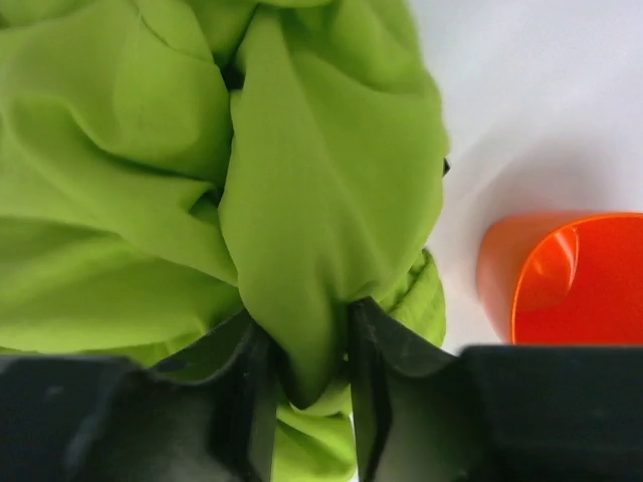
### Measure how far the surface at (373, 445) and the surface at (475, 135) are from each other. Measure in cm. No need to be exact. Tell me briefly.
Looks like 25 centimetres.

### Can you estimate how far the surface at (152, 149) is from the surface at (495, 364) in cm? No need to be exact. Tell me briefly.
About 13 centimetres.

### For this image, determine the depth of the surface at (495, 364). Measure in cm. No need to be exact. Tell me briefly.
Approximately 3 centimetres.

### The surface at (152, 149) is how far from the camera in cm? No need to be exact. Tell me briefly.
The camera is 13 centimetres from the surface at (152, 149).

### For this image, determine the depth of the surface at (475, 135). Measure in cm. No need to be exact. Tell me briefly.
It's 27 centimetres away.

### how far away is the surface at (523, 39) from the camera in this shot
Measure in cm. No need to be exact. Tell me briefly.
The camera is 26 centimetres from the surface at (523, 39).

